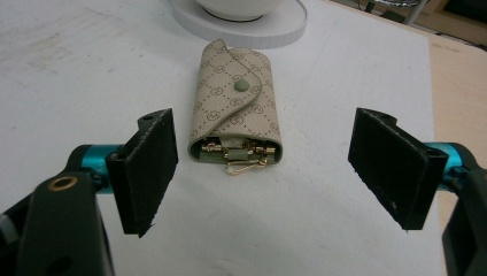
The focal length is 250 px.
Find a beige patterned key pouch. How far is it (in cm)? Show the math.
Pixel: (236, 136)
Opposite edges: (195, 103), (276, 114)
Span in the image = sqrt((276 - 195)^2 + (114 - 103)^2) = 82 px
Real span: about 5.5 cm
Distance = focal length * real span / span in the image = 250 * 5.5 / 82 = 16.8 cm
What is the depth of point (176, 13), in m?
0.274
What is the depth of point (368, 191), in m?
0.167
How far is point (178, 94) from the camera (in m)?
0.202
